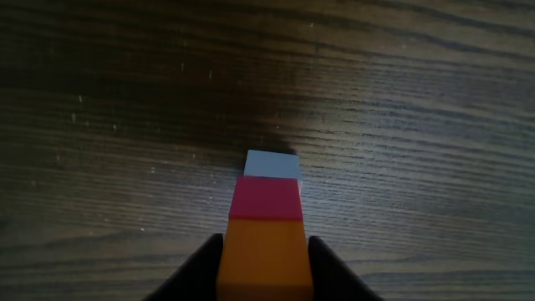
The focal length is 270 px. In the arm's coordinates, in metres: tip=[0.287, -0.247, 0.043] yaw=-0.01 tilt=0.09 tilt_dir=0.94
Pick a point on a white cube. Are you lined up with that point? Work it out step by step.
White cube: at (272, 164)
Going straight down, the gripper lands at: (263, 179)
Error right in the picture ≈ 0.004 m
Error up in the picture ≈ 0.014 m
Picture right, in the arm's axes = (cos(yaw), sin(yaw)) = (cos(-0.01), sin(-0.01)) = (1.000, -0.010)
Picture up, in the arm's axes = (-sin(yaw), cos(yaw)) = (0.010, 1.000)
Move = error right · picture right + error up · picture up = 0.004 · (1.000, -0.010) + 0.014 · (0.010, 1.000) = (0.004, 0.014) m
Target = tip + move = (0.287, -0.247) + (0.004, 0.014) = (0.291, -0.233) m
Distance to move = √(0.004² + 0.014²) = 0.015 m
Lined up (within 0.02 m)? 0.015 < 0.02, so yes
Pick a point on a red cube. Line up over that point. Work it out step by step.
Red cube: at (266, 199)
Going straight down, the gripper lands at: (263, 179)
Error right in the picture ≈ 0.001 m
Error up in the picture ≈ 0.015 m (measured in the arm's xy plane; from this camera angle, the point appears below the landing spot)
Picture right, in the arm's axes = (cos(yaw), sin(yaw)) = (cos(-0.01), sin(-0.01)) = (1.000, -0.010)
Picture up, in the arm's axes = (-sin(yaw), cos(yaw)) = (0.010, 1.000)
Move = error right · picture right + error up · picture up = 0.001 · (1.000, -0.010) + 0.015 · (0.010, 1.000) = (0.001, 0.015) m
Target = tip + move = (0.287, -0.247) + (0.001, 0.015) = (0.288, -0.232) m
Distance to move = √(0.001² + 0.015²) = 0.015 m
Lined up before the move (within 0.02 m)? 0.015 < 0.02, so yes
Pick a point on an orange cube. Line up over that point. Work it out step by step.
Orange cube: at (266, 272)
Going straight down, the gripper lands at: (263, 179)
Error right in the picture ≈ 0.001 m
Error up in the picture ≈ 0.013 m (measured in the arm's xy plane; from this camera angle, the point appears below the landing spot)
Picture right, in the arm's axes = (cos(yaw), sin(yaw)) = (cos(-0.01), sin(-0.01)) = (1.000, -0.010)
Picture up, in the arm's axes = (-sin(yaw), cos(yaw)) = (0.010, 1.000)
Move = error right · picture right + error up · picture up = 0.001 · (1.000, -0.010) + 0.013 · (0.010, 1.000) = (0.001, 0.013) m
Target = tip + move = (0.287, -0.247) + (0.001, 0.013) = (0.288, -0.234) m
Distance to move = √(0.001² + 0.013²) = 0.013 m
Lined up before the move (within 0.02 m)? 0.013 < 0.02, so yes
